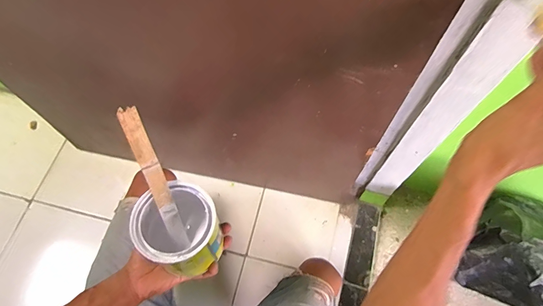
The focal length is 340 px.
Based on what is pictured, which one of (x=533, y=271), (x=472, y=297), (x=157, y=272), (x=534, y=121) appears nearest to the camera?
(x=534, y=121)

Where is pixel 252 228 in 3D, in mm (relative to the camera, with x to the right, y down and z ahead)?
(-51, 203, 927)

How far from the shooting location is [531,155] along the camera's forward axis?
266 millimetres

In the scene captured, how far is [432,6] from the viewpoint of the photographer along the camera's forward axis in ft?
1.15

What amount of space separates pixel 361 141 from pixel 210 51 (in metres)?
0.33

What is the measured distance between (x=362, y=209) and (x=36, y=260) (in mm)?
877

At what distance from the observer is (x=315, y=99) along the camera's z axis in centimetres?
53.3

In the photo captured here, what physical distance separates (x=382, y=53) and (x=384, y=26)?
38 mm

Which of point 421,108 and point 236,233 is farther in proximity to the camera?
point 236,233

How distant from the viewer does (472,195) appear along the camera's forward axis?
0.29 m

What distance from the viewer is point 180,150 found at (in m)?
0.84

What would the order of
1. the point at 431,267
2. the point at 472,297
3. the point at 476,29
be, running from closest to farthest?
the point at 431,267
the point at 476,29
the point at 472,297

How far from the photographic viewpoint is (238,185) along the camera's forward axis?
977mm

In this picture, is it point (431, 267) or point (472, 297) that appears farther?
point (472, 297)

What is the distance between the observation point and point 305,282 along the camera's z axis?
2.387 feet

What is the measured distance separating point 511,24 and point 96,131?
81.8 cm

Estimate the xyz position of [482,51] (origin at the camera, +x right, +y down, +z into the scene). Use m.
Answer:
(0.253, -0.122, 0.410)

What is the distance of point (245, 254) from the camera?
89.7 centimetres

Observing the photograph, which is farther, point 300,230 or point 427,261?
point 300,230

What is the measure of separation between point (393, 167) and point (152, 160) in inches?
19.82

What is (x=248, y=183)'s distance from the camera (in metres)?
0.97

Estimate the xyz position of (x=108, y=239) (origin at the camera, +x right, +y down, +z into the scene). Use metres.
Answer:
(-0.320, 0.169, 0.672)

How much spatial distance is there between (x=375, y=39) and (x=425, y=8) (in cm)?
6.3
